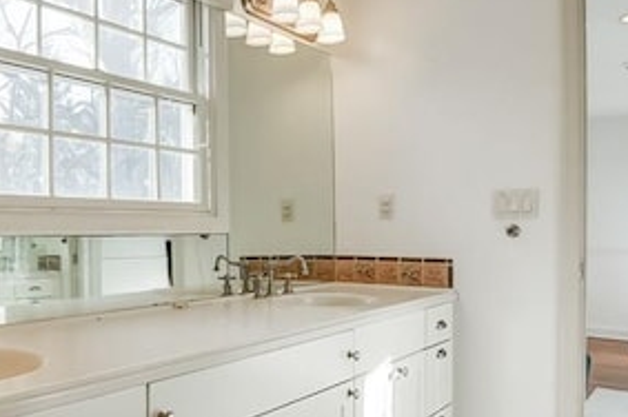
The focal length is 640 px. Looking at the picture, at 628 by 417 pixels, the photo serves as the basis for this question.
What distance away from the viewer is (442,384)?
2757 millimetres

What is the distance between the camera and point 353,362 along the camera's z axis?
2.05m

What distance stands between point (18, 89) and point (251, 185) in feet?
3.72

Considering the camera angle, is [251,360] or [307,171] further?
[307,171]

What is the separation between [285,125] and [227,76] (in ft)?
1.56

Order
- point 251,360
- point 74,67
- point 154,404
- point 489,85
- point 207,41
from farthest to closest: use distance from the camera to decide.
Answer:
point 489,85 > point 207,41 > point 74,67 > point 251,360 > point 154,404

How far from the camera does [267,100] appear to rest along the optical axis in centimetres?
278

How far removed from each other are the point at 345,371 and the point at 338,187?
135 centimetres

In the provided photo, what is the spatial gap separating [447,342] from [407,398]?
0.45 m

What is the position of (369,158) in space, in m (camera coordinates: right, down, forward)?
(0.23, -0.23, 3.13)

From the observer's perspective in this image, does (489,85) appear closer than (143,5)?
No

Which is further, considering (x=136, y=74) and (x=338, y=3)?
(x=338, y=3)

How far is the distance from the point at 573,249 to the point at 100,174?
1.86m

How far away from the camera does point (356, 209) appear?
3161mm

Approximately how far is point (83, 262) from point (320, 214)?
4.64ft

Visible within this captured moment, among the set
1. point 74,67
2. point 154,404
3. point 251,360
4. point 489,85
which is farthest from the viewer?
point 489,85

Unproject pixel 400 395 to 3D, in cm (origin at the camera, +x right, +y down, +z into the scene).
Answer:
(29, 68, 238)

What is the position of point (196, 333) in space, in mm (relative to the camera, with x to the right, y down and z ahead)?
(-315, 331, 1636)

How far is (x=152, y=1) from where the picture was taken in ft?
7.23

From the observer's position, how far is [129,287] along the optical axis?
83.0 inches

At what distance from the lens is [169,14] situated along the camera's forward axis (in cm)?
229

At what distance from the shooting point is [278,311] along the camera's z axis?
216cm

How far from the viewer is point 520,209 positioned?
2.83 m
